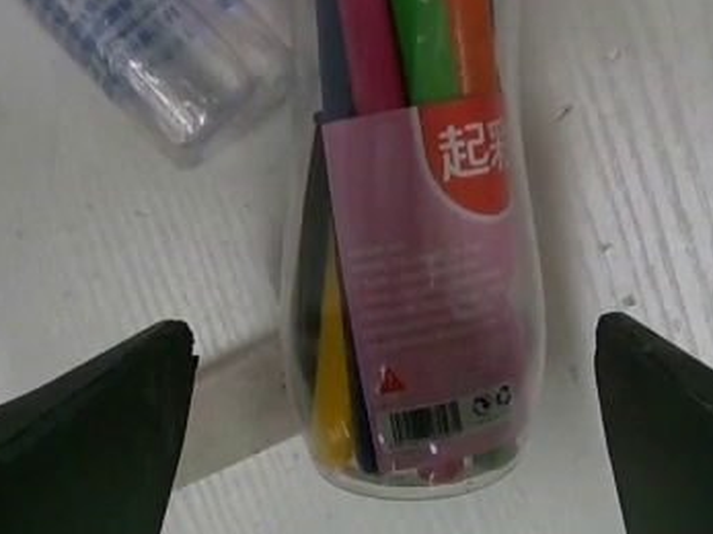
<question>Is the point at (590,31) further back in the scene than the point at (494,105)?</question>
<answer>yes</answer>
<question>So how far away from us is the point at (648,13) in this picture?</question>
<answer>6.3 in</answer>
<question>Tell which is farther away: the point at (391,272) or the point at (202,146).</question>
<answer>the point at (202,146)</answer>
